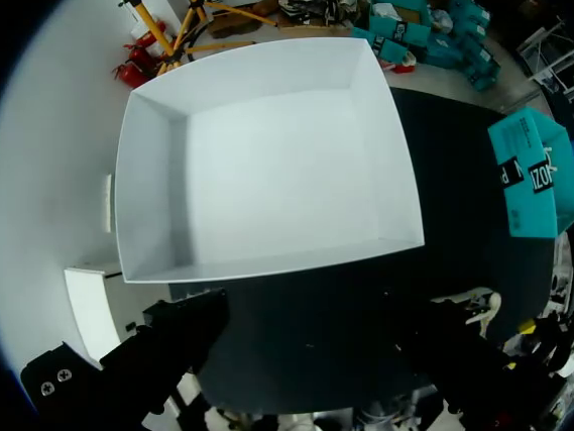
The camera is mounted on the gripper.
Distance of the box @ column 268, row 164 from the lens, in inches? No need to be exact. 14 inches
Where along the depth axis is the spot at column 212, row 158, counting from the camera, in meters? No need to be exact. 0.36 meters
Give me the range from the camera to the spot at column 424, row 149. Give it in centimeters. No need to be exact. 34 centimeters
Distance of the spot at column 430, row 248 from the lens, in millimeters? 327 millimeters
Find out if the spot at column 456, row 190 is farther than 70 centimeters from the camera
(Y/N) N
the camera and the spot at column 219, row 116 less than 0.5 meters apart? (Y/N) Y
